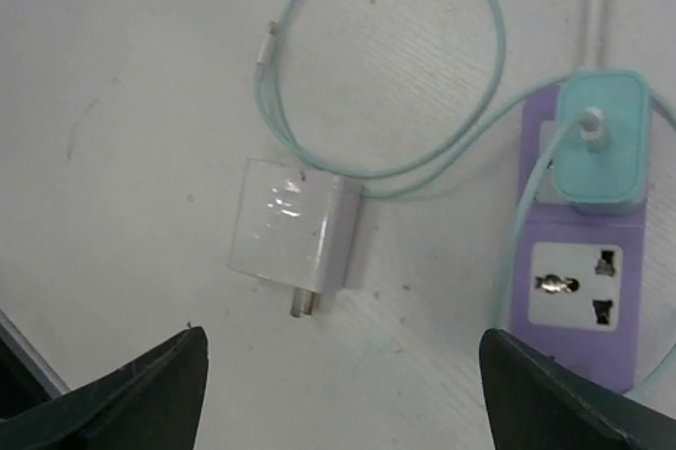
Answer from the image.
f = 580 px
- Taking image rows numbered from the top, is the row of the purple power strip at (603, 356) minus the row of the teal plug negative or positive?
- positive
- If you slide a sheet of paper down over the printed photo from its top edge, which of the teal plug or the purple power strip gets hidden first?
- the teal plug
